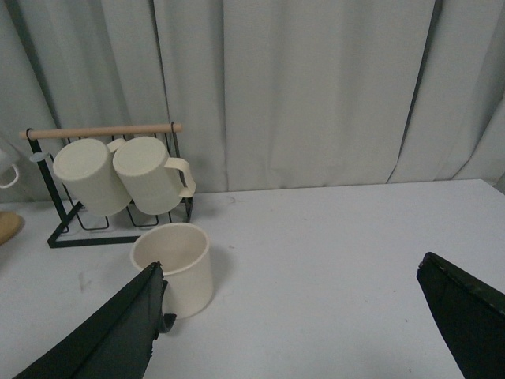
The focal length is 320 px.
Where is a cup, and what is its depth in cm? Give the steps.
Location: (177, 245)
Edges: (155, 227), (205, 305)
Span in pixels = sqrt((205 - 155)^2 + (305 - 227)^2) = 93 px
Actual span ≈ 11.9 cm
Distance from the camera = focal length * actual span / span in pixels = 320 * 11.9 / 93 = 40.9 cm
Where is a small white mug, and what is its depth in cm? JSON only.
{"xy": [144, 166], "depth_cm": 42.2}
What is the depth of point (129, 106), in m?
0.52
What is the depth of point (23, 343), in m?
0.37
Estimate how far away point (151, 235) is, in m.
0.40
